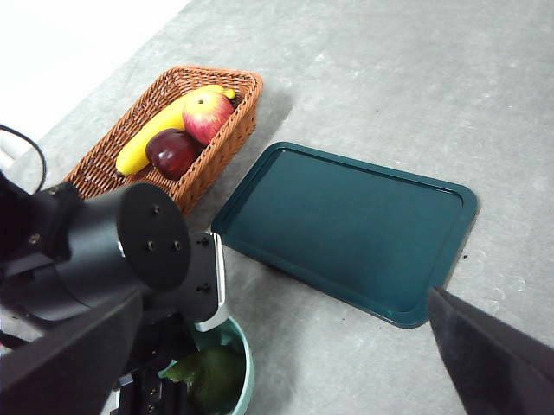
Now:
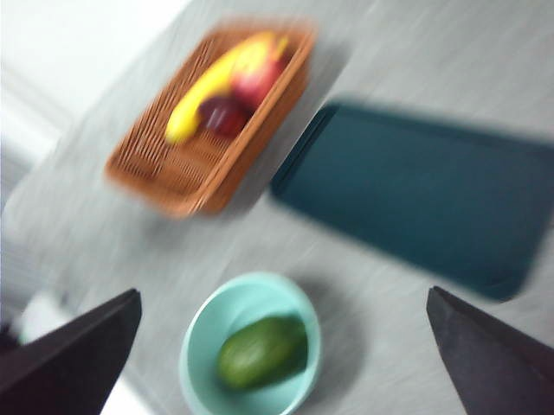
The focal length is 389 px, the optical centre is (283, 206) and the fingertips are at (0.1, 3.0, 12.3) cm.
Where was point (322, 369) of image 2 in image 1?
[255, 397]
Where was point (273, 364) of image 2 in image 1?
[211, 401]
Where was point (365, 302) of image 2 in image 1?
[295, 332]
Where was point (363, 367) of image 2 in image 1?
[293, 394]
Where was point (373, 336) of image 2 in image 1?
[301, 365]
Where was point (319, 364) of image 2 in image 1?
[252, 393]
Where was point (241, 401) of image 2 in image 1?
out of view
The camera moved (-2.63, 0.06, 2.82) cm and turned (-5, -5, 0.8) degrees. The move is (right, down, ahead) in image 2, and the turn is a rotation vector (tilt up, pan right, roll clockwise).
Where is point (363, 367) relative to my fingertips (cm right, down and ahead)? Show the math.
In image 1: (293, 394)
Lens distortion: small
With the camera's turn undone = (293, 394) rotated by (5, 5, -0.8) degrees = (328, 354)
Shift in x = 328 - 363 = -35 px
Pixels from centre = 328 - 283 = 45 px
Depth = (focal length * move right - pixels from centre * move ahead) / shift = (389 * (-2.63) - 45 * 2.82) / (-35) = (-1023.07 - 126.9) / (-35) = -1149.97 / (-35) = 32.9 cm
Right of the camera ≈ 6.6 cm
Down from the camera ≈ 13.6 cm
From the fingertips = (right, down, depth) - fingertips = (6.6, 13.6, 32.9) - (0.1, 3.0, 12.3) = (6.5, 10.6, 20.6) cm
Between the fingers? no
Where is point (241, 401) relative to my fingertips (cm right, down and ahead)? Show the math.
In image 1: out of view, so can't triangulate
Depth by eye ≈ 32.6 cm
Right of the camera = (x - centre x) * depth / focal length = (241 - 283) * 32.6 / 389 = -3.5 cm
Down from the camera = (y - centre y) * depth / focal length = (401 - 206) * 32.6 / 389 = 16.3 cm
From the fingertips = (right, down, depth) - fingertips = (-3.5, 16.3, 32.6) - (0.1, 3.0, 12.3) = (-3.6, 13.3, 20.3) cm
Between the fingers? no
